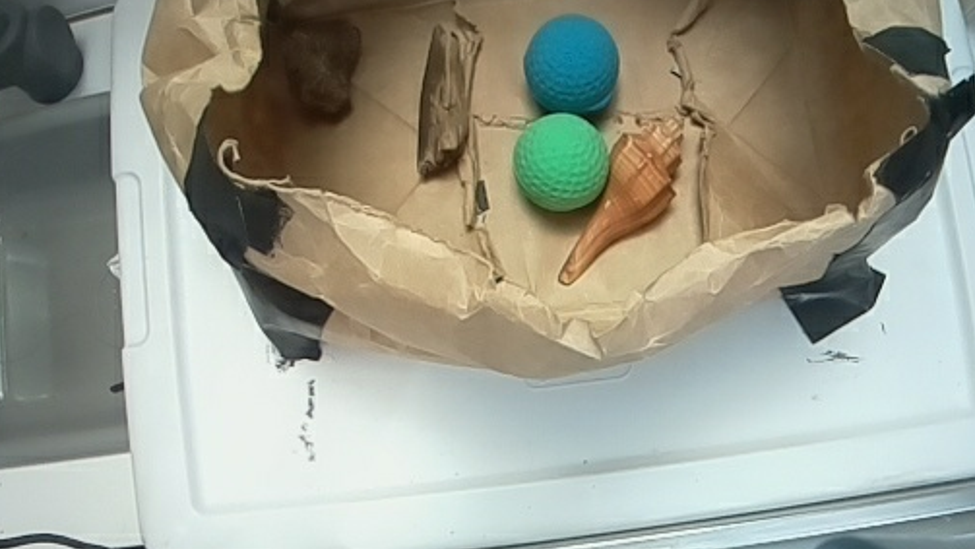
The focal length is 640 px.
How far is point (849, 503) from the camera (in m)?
0.270
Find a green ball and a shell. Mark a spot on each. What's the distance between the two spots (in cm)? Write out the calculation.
Green ball: pixel (559, 161), depth ≈ 25.5 cm
Shell: pixel (630, 200), depth ≈ 26.7 cm
Difference in the image plane ≈ 3.3 cm
Depth difference = 26.7 − 25.5 = 1.2 cm
Total distance = √(difference in the image plane² + depth difference²) = √(3.3² + 1.2²) = 3.5 cm
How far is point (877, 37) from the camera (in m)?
0.171
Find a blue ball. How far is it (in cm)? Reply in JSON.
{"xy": [572, 64], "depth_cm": 25.9}
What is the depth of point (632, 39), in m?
0.289
